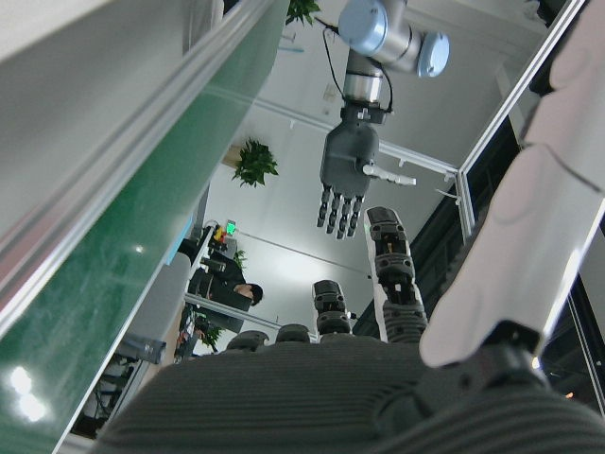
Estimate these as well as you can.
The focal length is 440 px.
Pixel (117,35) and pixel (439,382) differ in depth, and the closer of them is pixel (439,382).
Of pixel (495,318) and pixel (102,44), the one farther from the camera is pixel (102,44).
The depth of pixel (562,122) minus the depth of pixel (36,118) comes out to -502 millimeters.
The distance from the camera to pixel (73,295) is 390 millimeters.
